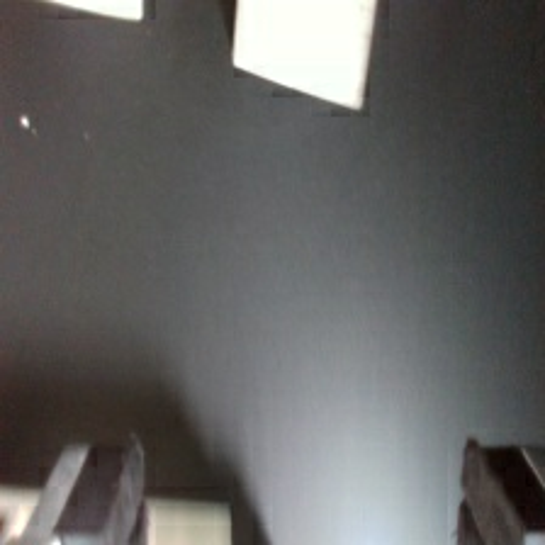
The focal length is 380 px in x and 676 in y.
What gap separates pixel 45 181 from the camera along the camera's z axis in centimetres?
11.5

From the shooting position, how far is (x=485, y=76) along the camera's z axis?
0.413ft

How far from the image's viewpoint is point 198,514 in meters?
0.141

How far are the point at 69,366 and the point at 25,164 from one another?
0.038m

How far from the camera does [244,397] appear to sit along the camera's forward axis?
0.136 metres

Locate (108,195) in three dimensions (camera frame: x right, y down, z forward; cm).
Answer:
(-5.2, -1.3, 11.8)

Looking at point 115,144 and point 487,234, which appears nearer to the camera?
point 115,144

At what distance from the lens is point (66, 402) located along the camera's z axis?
12.8 cm

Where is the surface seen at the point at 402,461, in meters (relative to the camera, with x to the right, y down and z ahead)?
(0.049, 0.042, 0.149)

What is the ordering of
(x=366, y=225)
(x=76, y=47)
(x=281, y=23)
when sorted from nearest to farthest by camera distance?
(x=281, y=23), (x=76, y=47), (x=366, y=225)

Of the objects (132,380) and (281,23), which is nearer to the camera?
(281,23)

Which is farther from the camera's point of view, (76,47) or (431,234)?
(431,234)

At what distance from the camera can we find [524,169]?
13.4 cm

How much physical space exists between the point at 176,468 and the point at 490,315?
11.9 cm

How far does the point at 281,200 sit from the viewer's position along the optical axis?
0.412ft

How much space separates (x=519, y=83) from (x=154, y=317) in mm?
129

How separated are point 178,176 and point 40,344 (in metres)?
0.054

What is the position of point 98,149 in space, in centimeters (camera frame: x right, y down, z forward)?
(-5.3, -2.0, 11.6)

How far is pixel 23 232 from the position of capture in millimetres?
116

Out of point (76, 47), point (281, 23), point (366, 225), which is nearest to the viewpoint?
point (281, 23)

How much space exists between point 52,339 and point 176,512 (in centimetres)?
5.4

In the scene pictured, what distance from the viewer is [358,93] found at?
9.0 cm

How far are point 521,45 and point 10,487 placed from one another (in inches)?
7.43
